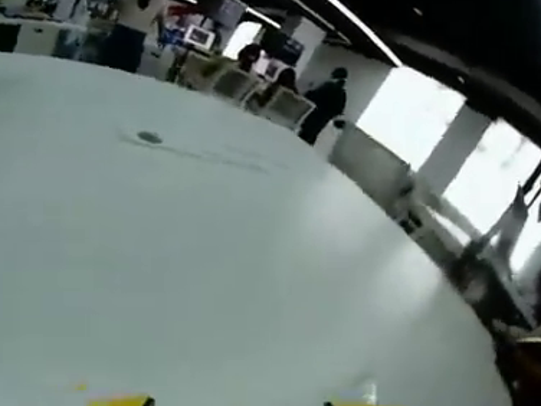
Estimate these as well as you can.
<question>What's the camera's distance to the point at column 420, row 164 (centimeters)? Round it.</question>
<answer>around 456 centimeters</answer>
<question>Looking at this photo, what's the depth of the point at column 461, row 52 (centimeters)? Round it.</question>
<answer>around 320 centimeters</answer>
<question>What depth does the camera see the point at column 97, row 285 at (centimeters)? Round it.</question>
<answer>around 17 centimeters</answer>
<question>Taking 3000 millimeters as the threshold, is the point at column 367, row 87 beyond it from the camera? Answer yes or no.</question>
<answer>yes</answer>
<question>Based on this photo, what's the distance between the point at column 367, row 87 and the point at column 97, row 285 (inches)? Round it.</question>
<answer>around 237 inches</answer>
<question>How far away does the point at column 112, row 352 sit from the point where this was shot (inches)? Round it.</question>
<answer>around 5 inches</answer>
